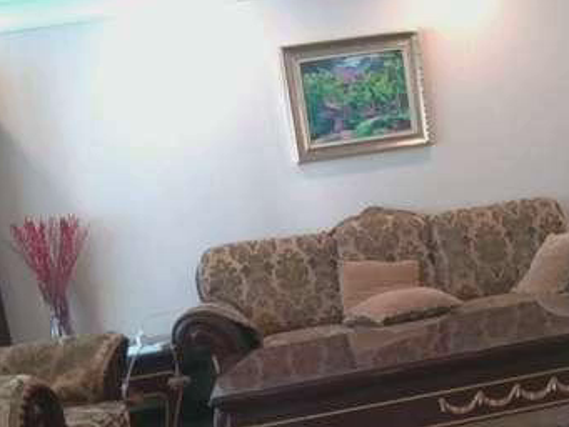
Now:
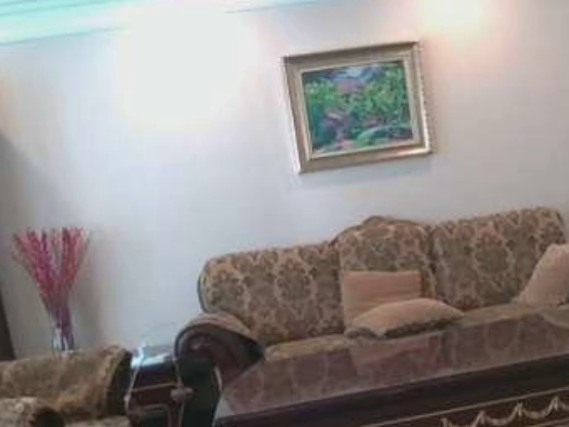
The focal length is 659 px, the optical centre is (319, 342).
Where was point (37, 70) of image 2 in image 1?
[35, 60]
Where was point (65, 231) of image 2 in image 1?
[63, 220]
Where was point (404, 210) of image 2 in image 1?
[403, 201]
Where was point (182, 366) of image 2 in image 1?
[180, 354]
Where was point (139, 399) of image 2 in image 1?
[136, 387]
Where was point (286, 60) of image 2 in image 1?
[284, 50]
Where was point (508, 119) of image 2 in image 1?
[506, 109]
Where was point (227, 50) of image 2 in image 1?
[225, 40]
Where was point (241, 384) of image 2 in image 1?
[239, 372]
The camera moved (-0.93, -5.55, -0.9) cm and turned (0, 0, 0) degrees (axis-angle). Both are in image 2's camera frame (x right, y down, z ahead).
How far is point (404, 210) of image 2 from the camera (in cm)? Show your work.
In image 1: (403, 201)
Lens distortion: small
With the camera's turn undone = (403, 201) rotated by (0, 0, 0) degrees = (403, 201)
Parallax in y = 201 - 210 = -9 px, too small to triangulate
Depth by eye: about 395.5 cm
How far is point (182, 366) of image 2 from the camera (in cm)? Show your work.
In image 1: (180, 354)
Lens distortion: small
With the camera's turn undone = (180, 354) rotated by (0, 0, 0) degrees = (180, 354)
Parallax in y = 354 - 366 = -12 px
Pixels from centre = 354 - 342 = 12 px
Depth = (focal length * move down - pixels from centre * move ahead) / parallax = (659 * (-5.55) - 12 * (-0.9)) / (-12) = (-3657.45 - (-10.8)) / (-12) = -3646.65 / (-12) = 303.9 cm
